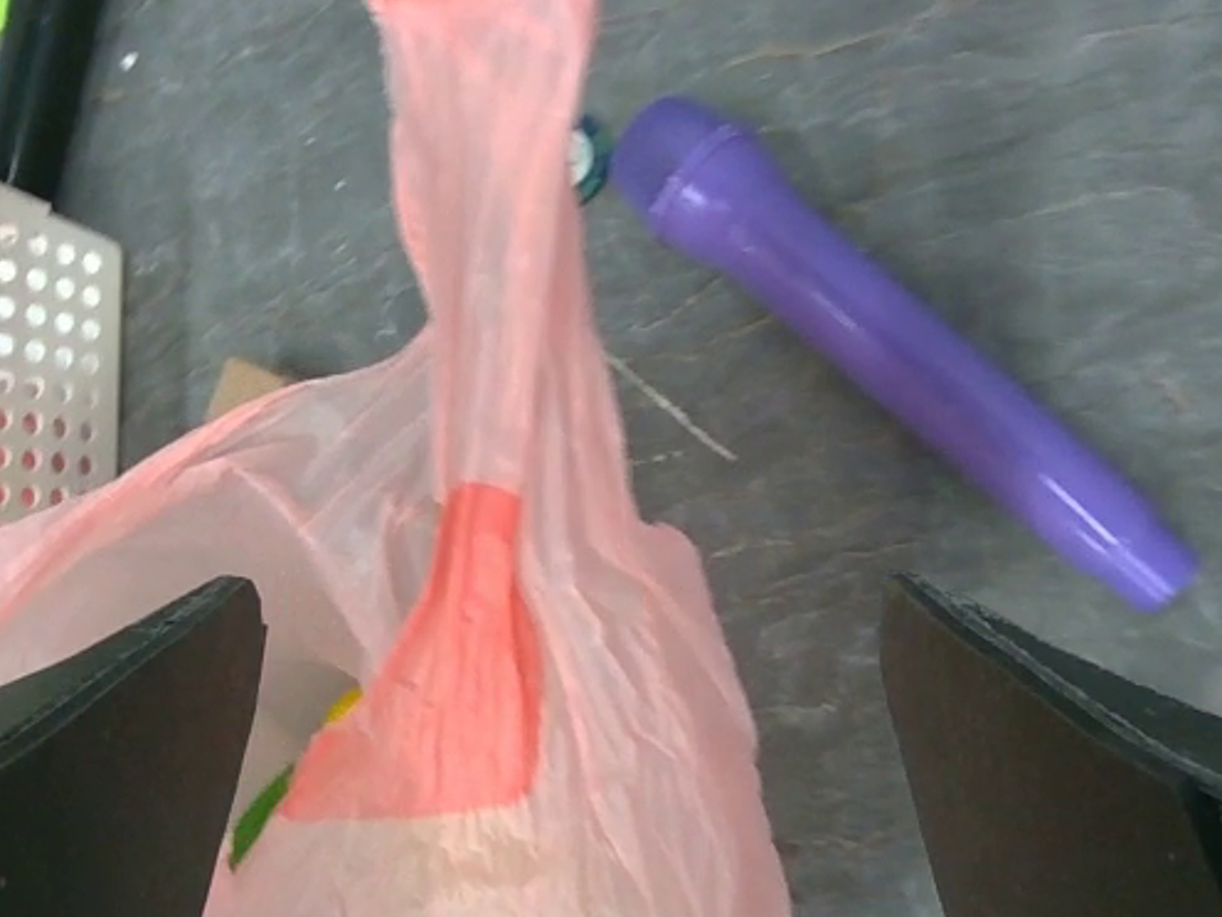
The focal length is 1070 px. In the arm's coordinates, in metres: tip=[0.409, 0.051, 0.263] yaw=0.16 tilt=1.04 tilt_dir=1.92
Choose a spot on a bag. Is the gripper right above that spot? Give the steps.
Bag: pixel (501, 898)
Where the gripper would land: (787, 599)
Error right in the picture ≈ -0.035 m
Error up in the picture ≈ -0.060 m
Picture right, in the arm's axes = (cos(yaw), sin(yaw)) = (cos(0.16), sin(0.16)) = (0.987, 0.159)
Picture up, in the arm's axes = (-sin(yaw), cos(yaw)) = (-0.159, 0.987)
Move = error right · picture right + error up · picture up = -0.035 · (0.987, 0.159) + (-0.060) · (-0.159, 0.987) = (-0.025, -0.065) m
New position = tip + move = (0.409, 0.051) + (-0.025, -0.065) = (0.384, -0.014) m
Length of the move = √((-0.025)² + (-0.065)²) = 0.070 m
Lined up (within 0.02 m)? 0.070 ≥ 0.02, so no
